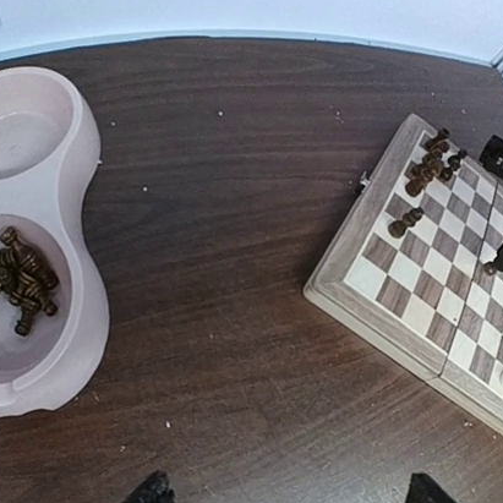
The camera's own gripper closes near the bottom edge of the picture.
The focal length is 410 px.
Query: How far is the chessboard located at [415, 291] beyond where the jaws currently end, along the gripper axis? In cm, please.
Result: 27.1
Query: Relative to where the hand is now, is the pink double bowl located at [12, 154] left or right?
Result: left
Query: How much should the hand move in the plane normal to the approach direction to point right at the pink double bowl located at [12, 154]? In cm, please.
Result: left 24.9, up 6.6
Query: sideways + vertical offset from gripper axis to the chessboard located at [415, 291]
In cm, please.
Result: right 11.6, down 7.4
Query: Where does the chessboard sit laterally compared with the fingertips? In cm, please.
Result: right 11.6
